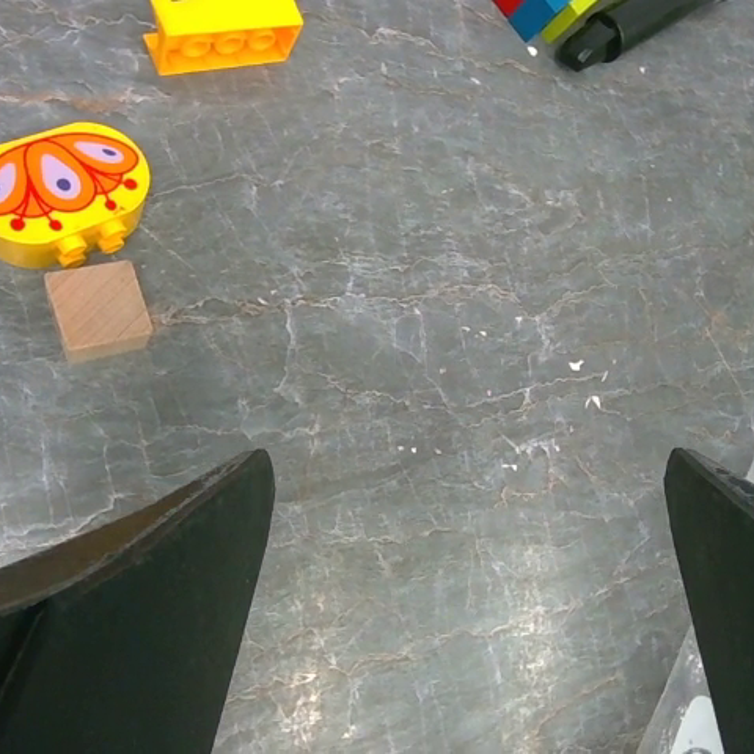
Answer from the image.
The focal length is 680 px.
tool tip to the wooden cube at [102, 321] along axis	10 centimetres
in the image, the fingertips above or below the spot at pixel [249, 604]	above
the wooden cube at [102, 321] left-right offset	14 centimetres left
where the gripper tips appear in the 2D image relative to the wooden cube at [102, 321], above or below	below
